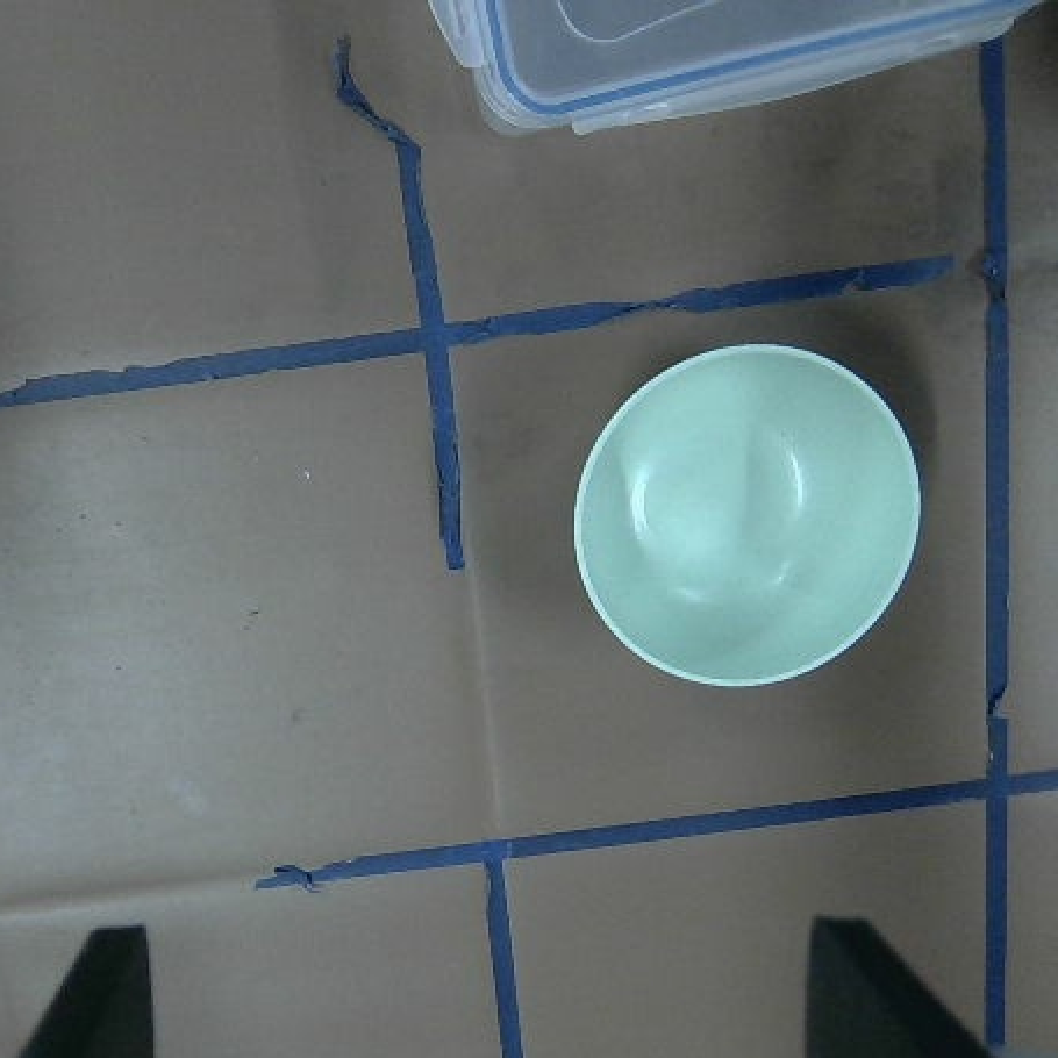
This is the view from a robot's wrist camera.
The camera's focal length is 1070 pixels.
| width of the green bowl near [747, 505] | 13.6 centimeters |
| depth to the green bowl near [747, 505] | 47.0 centimeters |
